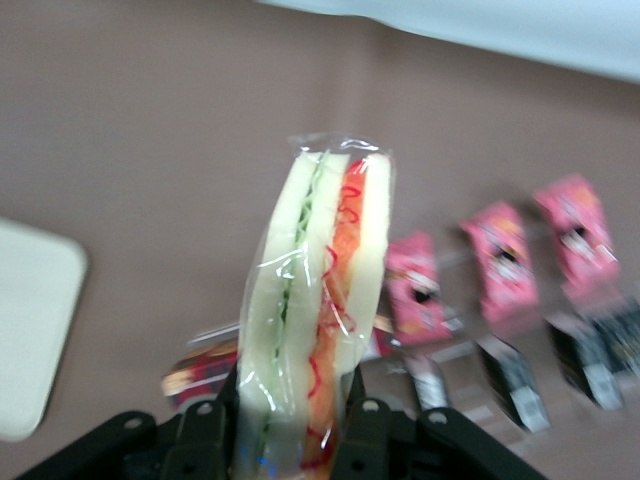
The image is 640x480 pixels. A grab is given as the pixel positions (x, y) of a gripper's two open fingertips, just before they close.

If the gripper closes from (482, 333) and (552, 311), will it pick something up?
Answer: No

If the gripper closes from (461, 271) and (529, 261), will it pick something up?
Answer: Yes

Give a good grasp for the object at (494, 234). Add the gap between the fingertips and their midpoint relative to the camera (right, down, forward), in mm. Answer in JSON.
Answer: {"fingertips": [[461, 279], [529, 252]], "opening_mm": 89, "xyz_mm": [206, 30, 463]}

